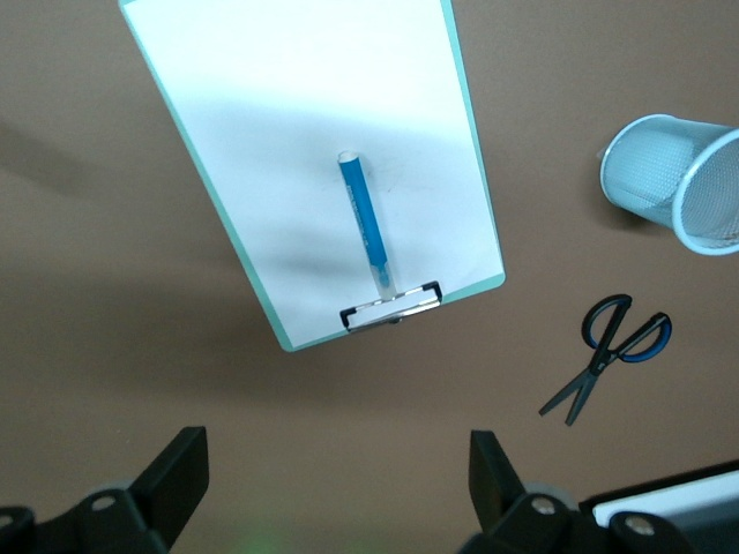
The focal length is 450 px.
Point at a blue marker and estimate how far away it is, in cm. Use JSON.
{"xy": [350, 164], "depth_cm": 35.5}
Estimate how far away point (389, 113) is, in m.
0.351
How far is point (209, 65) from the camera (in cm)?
32.7
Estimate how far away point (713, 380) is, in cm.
49.9
